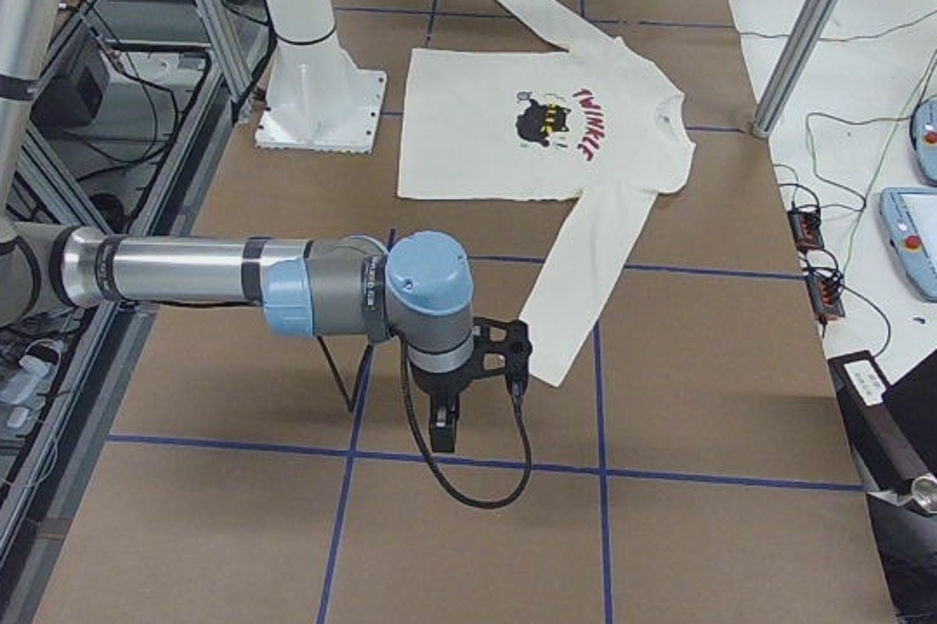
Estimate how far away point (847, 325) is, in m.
1.28
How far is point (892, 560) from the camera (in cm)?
97.9
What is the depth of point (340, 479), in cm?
100.0
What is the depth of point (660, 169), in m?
1.38
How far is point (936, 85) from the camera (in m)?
1.71
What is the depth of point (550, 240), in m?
1.27
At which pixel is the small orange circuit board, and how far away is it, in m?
(804, 222), 1.386 m
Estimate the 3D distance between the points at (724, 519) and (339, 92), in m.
1.11
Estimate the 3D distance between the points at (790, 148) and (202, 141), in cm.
216.5
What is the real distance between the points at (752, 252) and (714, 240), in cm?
7.5
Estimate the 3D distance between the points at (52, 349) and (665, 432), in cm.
178.1
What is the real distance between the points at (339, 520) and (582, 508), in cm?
36.7
